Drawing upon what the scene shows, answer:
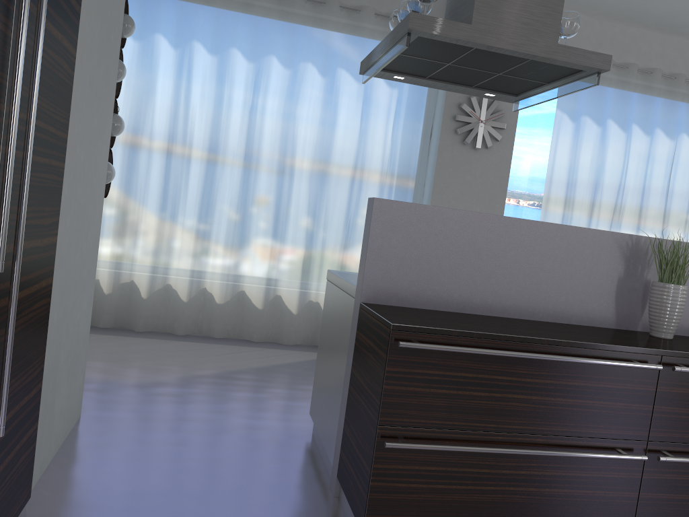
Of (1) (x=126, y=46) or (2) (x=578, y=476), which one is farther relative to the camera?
(1) (x=126, y=46)

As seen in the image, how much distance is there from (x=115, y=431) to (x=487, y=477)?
6.05 feet

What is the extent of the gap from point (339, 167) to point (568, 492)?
3723 millimetres

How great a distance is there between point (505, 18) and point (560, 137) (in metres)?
3.56

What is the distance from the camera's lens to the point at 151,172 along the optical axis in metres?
5.12

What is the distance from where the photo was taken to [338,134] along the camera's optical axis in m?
5.45

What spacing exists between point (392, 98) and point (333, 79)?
1.86 ft

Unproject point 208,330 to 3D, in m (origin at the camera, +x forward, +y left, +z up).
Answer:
(5.32, 1.22, -0.64)

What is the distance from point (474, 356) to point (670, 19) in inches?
202

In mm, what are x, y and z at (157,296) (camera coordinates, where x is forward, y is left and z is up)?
(5210, 1630, -332)

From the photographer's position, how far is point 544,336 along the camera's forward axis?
2250mm

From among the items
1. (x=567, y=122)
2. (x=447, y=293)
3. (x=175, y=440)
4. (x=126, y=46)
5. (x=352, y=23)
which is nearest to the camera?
(x=447, y=293)

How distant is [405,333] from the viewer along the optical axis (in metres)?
2.08

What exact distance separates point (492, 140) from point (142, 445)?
4166 millimetres

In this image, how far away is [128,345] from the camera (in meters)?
4.71

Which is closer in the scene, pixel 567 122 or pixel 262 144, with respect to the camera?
pixel 262 144

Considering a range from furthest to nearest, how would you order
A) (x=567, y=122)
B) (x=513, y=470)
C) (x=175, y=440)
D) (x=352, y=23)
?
1. (x=567, y=122)
2. (x=352, y=23)
3. (x=175, y=440)
4. (x=513, y=470)

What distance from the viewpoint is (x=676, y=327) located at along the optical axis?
8.72 feet

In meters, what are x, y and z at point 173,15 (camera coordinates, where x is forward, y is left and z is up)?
(5.01, 1.43, 2.03)

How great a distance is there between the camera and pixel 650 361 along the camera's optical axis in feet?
7.53

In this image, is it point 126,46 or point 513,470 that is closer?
point 513,470

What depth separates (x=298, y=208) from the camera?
212 inches

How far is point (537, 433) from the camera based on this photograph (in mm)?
2221
